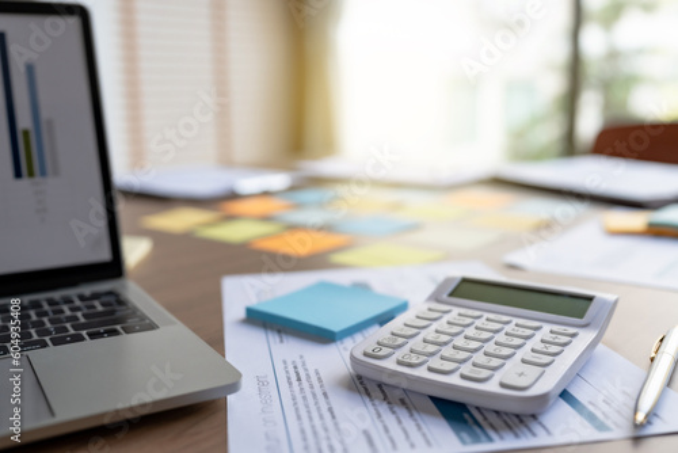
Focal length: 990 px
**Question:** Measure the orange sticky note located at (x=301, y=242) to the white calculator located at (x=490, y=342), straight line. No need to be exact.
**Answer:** about 30 cm

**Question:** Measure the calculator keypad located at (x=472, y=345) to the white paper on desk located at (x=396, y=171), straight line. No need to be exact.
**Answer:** about 69 cm

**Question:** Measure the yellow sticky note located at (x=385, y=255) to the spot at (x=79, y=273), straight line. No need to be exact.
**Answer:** about 23 cm

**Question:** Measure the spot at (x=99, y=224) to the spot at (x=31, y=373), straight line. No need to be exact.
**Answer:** about 17 cm

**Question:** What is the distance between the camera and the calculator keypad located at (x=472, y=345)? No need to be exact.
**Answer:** about 53 cm

